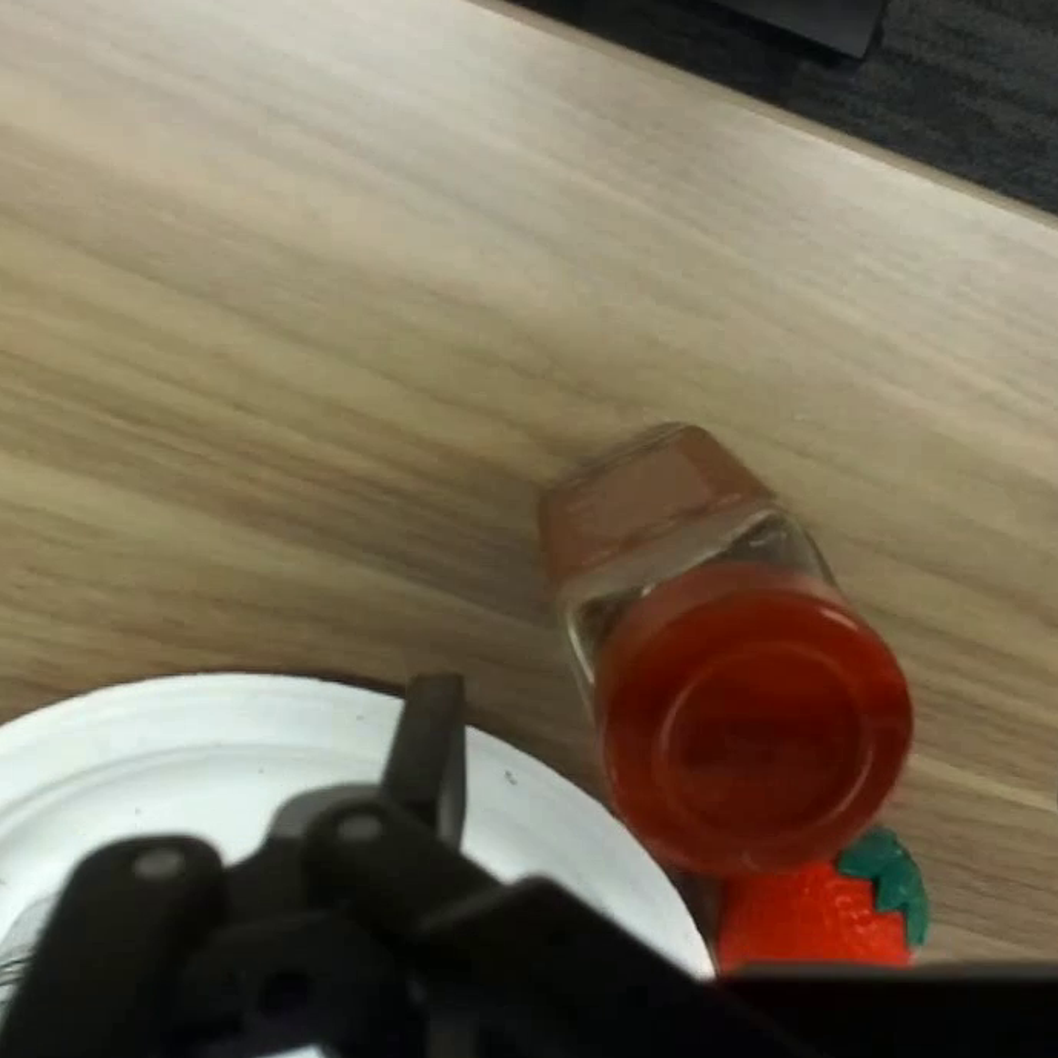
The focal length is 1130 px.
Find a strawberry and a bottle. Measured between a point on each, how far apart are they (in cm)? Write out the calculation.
Strawberry: pixel (836, 911), depth ≈ 24.4 cm
Bottle: pixel (740, 677), depth ≈ 15.2 cm
Gap across the image ≈ 7.0 cm
Depth gap = 24.4 - 15.2 = 9.2 cm
Straight-line distance = sqrt(gap across the image^2 + depth gap^2) = sqrt(7.0^2 + 9.2^2) = 11.6 cm
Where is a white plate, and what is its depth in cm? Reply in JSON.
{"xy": [180, 754], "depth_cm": 24.8}
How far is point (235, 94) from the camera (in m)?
0.225
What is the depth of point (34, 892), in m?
0.271
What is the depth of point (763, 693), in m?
0.152
